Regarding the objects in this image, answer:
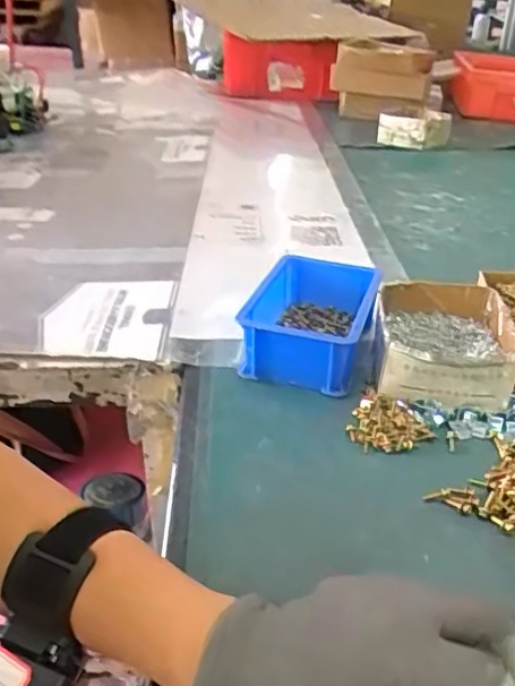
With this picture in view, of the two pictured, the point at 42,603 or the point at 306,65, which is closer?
the point at 42,603

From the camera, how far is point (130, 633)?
0.273 meters

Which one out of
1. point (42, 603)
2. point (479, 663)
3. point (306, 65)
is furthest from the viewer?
point (306, 65)

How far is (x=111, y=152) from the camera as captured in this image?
1.059 m

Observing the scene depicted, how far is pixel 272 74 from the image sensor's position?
1.516m

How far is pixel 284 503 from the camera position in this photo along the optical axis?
406 mm

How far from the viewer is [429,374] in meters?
0.467

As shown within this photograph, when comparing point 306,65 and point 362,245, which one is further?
point 306,65

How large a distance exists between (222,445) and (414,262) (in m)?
0.453

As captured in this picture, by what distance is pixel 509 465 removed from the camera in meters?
0.420

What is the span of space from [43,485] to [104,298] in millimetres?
338

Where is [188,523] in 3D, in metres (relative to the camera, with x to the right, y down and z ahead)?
(-0.043, 0.114, 0.397)

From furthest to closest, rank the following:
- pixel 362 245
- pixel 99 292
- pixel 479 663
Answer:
pixel 362 245 > pixel 99 292 > pixel 479 663

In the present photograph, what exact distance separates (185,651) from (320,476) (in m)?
0.182

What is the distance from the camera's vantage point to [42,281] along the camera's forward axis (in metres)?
0.683

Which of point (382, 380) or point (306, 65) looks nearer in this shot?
point (382, 380)

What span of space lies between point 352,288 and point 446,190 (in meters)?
0.488

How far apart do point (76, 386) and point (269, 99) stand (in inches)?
46.30

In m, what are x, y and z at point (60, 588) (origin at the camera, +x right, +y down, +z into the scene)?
(-0.088, 0.111, 0.286)

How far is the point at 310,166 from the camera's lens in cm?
111.5

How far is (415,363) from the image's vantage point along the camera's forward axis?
1.529 ft

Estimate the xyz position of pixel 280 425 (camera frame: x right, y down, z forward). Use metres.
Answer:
(0.017, 0.062, 0.472)

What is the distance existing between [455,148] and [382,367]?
2.746 ft
